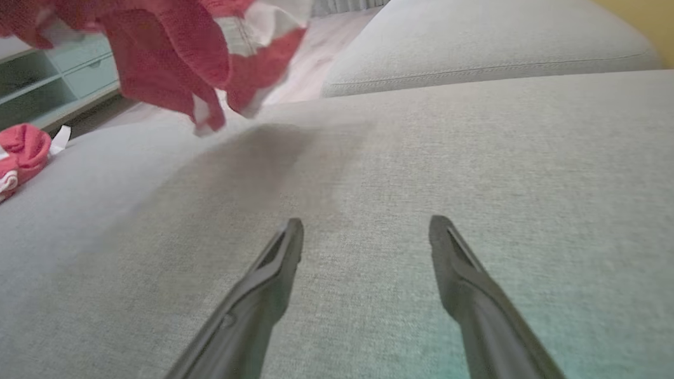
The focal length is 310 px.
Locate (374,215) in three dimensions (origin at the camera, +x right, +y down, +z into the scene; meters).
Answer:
(0.022, 0.016, 0.183)

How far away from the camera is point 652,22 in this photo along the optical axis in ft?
1.565

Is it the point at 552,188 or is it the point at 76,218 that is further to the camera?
the point at 76,218

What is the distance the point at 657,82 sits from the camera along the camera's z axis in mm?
249

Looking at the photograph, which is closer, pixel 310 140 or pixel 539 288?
pixel 539 288

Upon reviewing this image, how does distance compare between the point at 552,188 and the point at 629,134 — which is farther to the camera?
the point at 629,134

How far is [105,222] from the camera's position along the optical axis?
0.846 feet

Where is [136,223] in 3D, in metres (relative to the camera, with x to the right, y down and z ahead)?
(-0.150, 0.026, 0.243)

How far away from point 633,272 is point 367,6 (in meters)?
3.760

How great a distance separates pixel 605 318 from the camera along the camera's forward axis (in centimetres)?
11.1

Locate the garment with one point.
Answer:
[157,31]

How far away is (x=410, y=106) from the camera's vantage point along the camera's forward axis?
0.298 m

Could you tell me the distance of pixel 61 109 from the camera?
1830mm

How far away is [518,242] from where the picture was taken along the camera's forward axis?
0.146m

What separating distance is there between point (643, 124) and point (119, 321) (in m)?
0.354

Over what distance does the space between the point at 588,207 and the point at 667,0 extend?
577 millimetres

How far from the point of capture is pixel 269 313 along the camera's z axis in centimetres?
7.8
